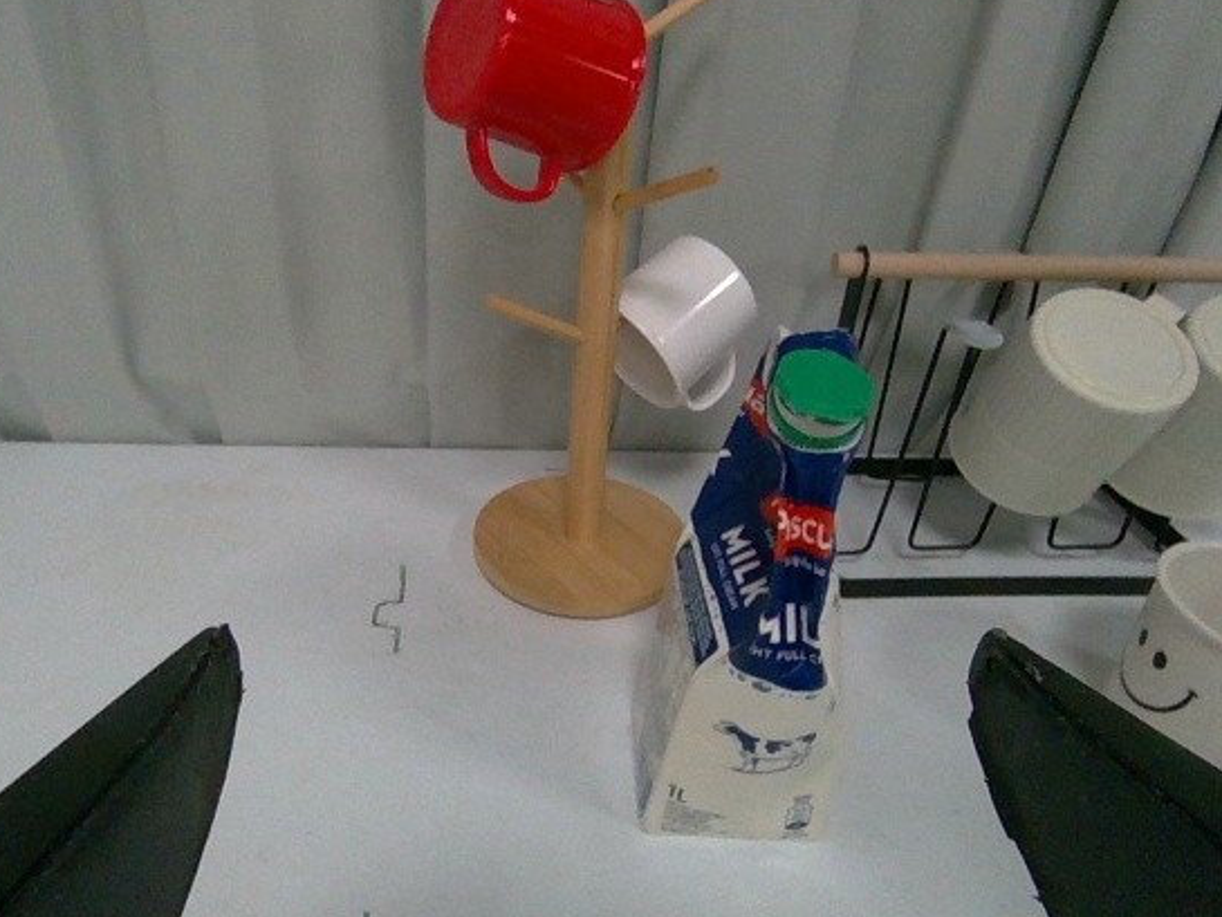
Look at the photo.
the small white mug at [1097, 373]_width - 7.6 cm
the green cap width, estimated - 2.9 cm
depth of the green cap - 26.7 cm
